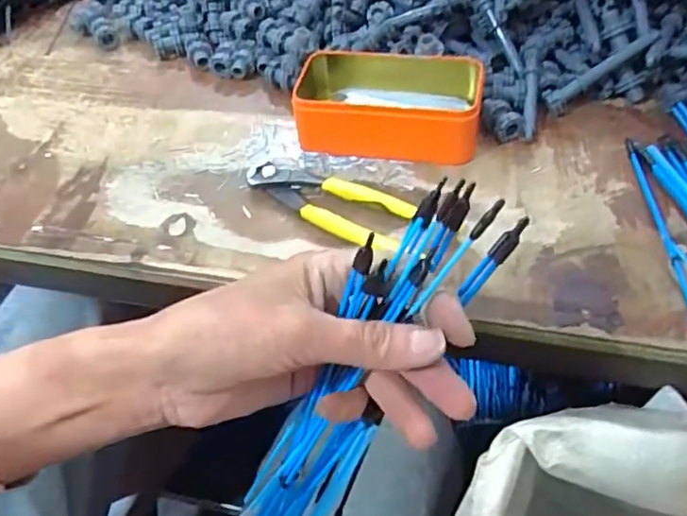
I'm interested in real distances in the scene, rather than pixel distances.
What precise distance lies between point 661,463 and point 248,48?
0.46m

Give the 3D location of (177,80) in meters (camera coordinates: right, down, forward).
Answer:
(-0.154, -0.165, 0.570)

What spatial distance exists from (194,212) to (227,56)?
0.18 metres

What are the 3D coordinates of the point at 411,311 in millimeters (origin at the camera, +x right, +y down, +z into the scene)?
(29, 23, 262)

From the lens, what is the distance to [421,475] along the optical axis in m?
0.40

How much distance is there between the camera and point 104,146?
1.705ft

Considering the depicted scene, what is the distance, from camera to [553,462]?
1.166ft

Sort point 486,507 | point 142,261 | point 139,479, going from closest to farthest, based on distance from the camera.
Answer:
1. point 486,507
2. point 142,261
3. point 139,479

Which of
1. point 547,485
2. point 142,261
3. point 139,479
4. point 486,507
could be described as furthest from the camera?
point 139,479

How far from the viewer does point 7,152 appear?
1.700ft

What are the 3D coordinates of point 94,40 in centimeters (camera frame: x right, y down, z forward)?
(-25.5, -22.3, 62.8)

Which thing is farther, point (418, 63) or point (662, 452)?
point (418, 63)

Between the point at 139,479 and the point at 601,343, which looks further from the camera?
the point at 139,479

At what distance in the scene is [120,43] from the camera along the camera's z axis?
0.62m

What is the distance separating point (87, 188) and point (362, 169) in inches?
8.58

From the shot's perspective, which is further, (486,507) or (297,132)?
(297,132)

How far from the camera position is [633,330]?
0.36m

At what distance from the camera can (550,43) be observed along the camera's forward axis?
20.29 inches

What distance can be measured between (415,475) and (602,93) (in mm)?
333

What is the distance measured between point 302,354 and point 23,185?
359 mm

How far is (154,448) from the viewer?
0.80m

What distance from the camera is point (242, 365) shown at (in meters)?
0.24

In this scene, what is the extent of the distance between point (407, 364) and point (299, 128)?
299mm
